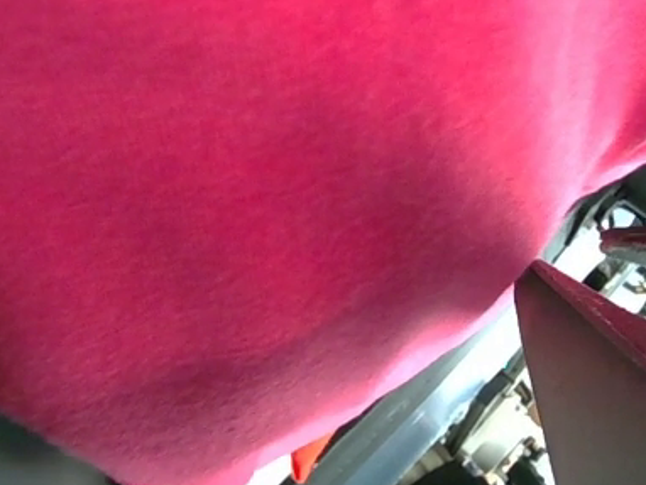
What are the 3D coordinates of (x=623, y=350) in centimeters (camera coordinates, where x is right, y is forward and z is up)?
(4.1, 9.0, -1.5)

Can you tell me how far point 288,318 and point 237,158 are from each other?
0.087 feet

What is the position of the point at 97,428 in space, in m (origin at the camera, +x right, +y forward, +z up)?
(-0.029, 0.086, -0.024)

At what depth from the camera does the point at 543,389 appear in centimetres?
12.8

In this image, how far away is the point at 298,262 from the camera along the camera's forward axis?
0.298ft

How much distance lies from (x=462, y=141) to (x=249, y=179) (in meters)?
0.035

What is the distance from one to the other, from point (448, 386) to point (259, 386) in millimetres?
628

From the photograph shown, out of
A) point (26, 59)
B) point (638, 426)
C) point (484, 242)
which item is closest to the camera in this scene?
point (26, 59)

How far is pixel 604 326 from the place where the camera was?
9.8cm

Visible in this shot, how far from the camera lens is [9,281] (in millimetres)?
69

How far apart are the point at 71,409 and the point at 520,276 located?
0.297 ft

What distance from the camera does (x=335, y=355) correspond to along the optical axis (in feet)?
0.351

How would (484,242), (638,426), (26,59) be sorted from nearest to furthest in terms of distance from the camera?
(26,59)
(638,426)
(484,242)

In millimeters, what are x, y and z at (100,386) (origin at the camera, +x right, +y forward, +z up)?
(-27, 82, -18)

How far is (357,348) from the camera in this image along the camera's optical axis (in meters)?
0.109

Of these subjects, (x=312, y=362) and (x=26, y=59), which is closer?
(x=26, y=59)

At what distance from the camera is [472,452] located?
123.8 cm

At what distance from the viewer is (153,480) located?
0.096 metres

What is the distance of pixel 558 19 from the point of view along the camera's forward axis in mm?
101

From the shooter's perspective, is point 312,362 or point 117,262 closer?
point 117,262

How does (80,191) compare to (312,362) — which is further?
(312,362)

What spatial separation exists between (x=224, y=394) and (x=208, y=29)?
51mm

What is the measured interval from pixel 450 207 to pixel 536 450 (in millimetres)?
1280
